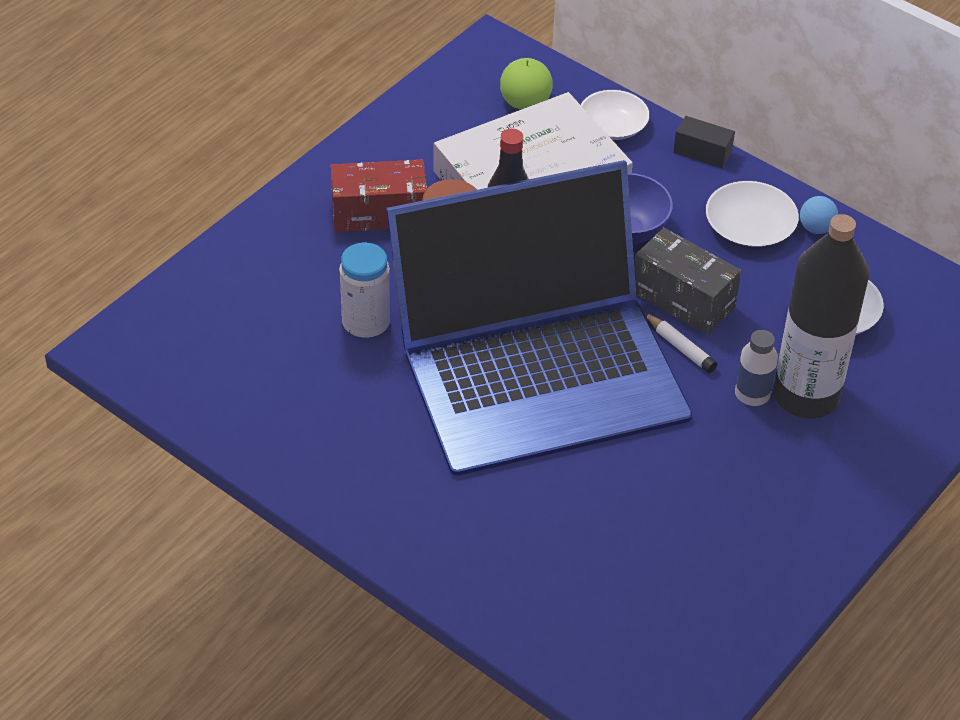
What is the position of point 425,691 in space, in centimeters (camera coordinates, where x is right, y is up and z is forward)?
(-8.2, -49.9, 308.1)

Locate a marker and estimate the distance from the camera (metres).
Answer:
(683,344), 2.701 metres

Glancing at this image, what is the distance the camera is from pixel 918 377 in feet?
8.836

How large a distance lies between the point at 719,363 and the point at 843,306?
260 millimetres

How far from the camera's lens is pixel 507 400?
103.76 inches

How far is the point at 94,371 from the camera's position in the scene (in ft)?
8.764

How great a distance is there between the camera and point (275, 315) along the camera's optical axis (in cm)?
274.4

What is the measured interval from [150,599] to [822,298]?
124.7 cm

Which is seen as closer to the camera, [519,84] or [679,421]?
[679,421]

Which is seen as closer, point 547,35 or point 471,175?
point 471,175

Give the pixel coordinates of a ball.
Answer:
(818,214)

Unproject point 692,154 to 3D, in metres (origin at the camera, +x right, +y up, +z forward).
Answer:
(0.307, 0.297, 2.957)

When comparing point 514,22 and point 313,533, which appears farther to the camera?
point 514,22

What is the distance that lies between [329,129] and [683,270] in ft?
4.451

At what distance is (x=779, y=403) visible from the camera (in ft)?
8.710

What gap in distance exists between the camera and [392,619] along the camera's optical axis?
3.166 metres

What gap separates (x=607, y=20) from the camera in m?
3.303

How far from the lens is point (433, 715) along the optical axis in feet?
10.018

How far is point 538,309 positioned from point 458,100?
46.0 centimetres
